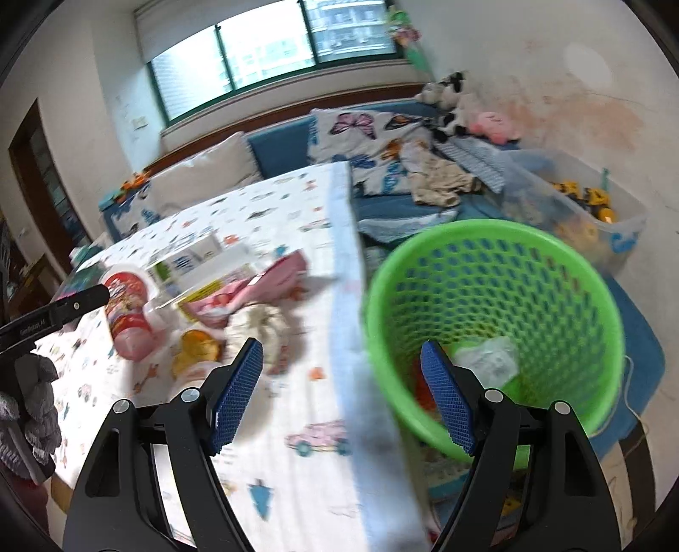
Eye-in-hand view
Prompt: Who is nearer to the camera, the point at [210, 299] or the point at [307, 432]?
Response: The point at [307, 432].

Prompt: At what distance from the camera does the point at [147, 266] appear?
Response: Approximately 27.5 cm.

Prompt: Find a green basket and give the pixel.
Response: [492, 238]

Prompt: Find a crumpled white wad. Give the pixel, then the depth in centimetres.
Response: [263, 327], 19.8 cm

